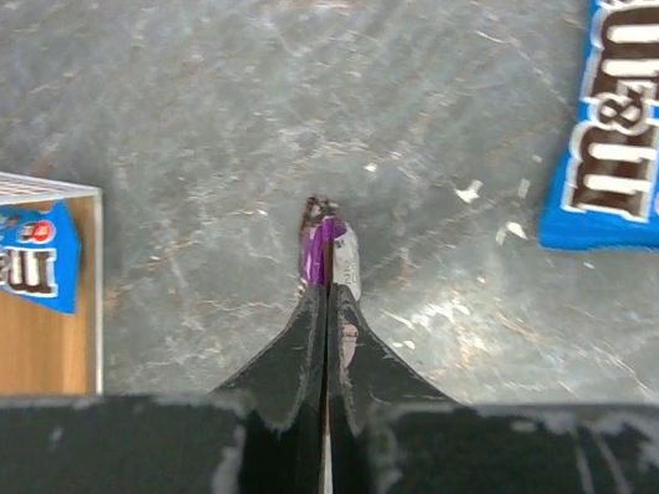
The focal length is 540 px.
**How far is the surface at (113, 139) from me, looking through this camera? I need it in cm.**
31.5

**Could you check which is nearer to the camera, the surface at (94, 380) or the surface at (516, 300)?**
surface at (516, 300)

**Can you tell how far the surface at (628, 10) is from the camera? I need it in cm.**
17.6

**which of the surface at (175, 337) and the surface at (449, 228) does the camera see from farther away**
surface at (175, 337)

